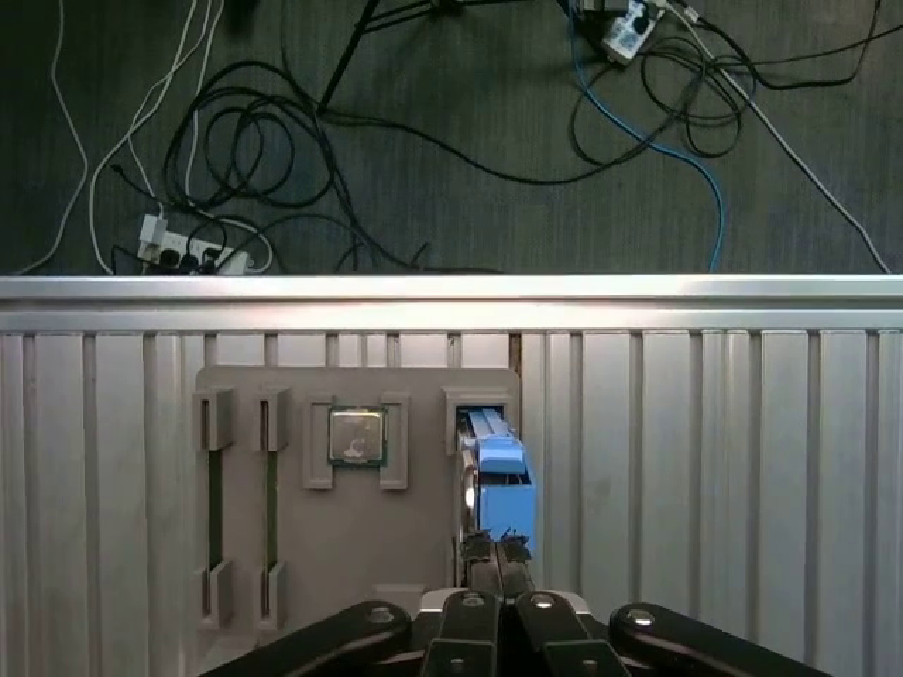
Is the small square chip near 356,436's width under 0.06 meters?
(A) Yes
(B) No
A
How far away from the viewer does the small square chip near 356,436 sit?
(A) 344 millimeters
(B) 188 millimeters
A
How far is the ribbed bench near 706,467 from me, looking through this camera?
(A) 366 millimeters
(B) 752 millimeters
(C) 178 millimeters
A
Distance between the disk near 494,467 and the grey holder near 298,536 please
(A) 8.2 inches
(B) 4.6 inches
A
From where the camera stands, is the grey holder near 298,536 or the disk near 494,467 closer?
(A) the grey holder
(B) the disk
B
